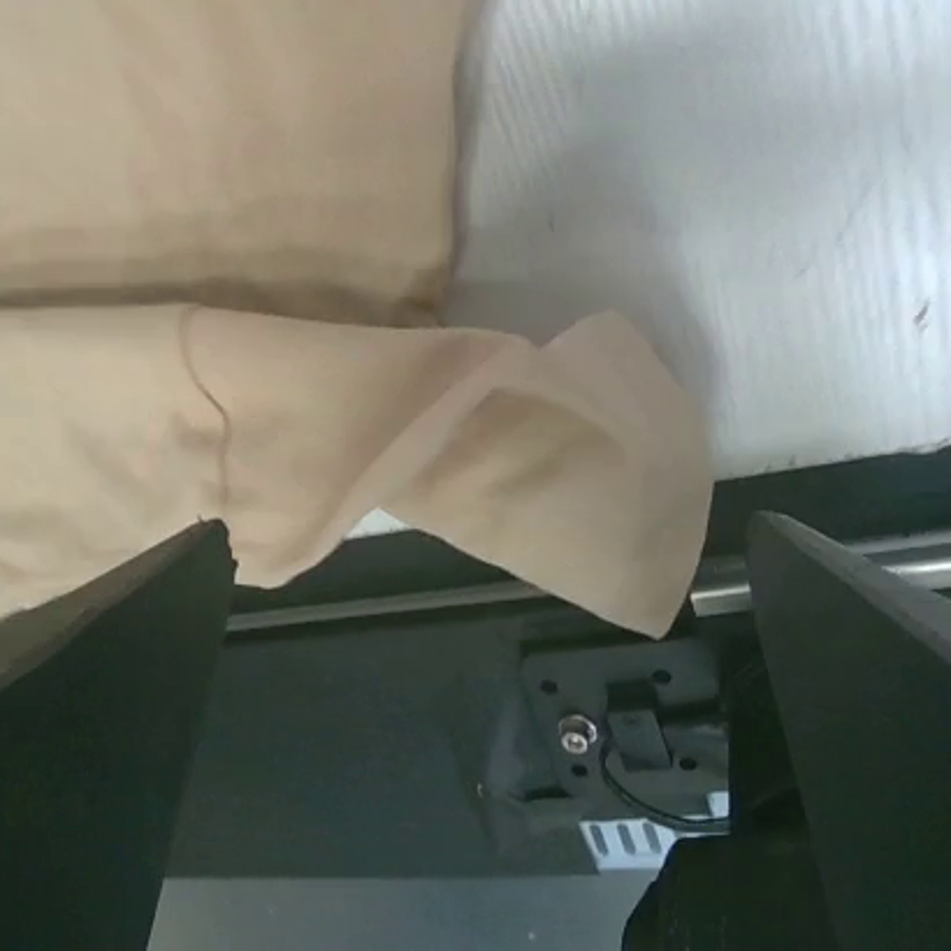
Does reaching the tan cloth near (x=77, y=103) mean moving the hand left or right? left
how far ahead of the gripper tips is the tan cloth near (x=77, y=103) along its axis 159 mm
